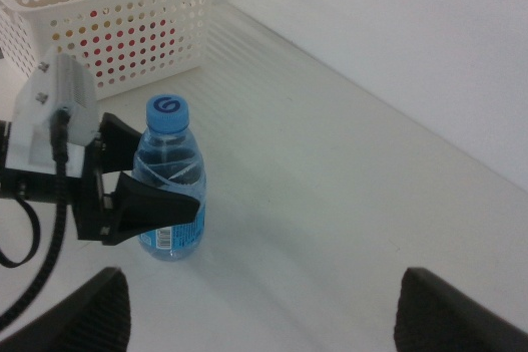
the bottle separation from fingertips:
24.5 cm.
